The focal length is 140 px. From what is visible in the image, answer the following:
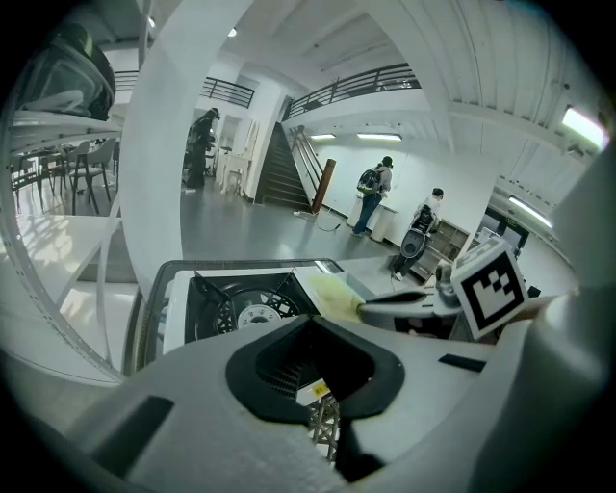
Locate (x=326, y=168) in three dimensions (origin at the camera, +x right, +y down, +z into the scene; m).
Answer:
(0.445, -1.672, 3.057)

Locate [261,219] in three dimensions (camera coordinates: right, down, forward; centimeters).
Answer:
(-72.2, -37.3, 220.8)

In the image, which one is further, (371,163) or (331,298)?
(371,163)

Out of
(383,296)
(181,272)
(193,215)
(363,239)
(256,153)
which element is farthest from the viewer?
(363,239)

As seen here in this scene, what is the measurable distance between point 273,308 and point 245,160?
3.138 metres

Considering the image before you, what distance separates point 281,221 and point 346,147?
3261mm

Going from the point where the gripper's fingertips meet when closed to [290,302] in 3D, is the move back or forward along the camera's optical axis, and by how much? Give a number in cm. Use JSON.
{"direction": "forward", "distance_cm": 14.1}

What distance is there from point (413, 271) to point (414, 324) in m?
3.384

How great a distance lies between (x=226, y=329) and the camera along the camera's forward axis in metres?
0.169

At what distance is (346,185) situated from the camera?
3.849m

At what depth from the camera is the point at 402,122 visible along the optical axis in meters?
2.211

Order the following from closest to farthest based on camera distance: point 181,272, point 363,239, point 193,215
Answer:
1. point 181,272
2. point 193,215
3. point 363,239

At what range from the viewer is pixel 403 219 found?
9.607ft

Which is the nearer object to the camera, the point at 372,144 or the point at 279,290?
the point at 279,290

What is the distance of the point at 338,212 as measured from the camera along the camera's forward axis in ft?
13.508

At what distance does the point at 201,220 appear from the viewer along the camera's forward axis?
1607 mm

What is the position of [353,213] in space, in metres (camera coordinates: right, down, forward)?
(1.164, -0.736, 3.483)

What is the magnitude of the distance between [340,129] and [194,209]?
4305 millimetres

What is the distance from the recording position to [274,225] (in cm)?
216.2

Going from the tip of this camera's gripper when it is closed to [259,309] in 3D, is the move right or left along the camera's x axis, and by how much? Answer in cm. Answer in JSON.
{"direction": "left", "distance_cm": 8.7}

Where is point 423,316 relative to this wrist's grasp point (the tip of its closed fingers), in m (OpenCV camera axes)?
(0.110, 0.021, 0.004)

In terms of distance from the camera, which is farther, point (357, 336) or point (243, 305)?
point (243, 305)

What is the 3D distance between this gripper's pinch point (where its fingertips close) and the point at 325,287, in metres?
0.104

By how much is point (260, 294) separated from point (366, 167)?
4.158m

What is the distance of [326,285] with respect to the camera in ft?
0.697

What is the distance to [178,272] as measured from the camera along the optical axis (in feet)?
0.722

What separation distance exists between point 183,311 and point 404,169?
403.5cm
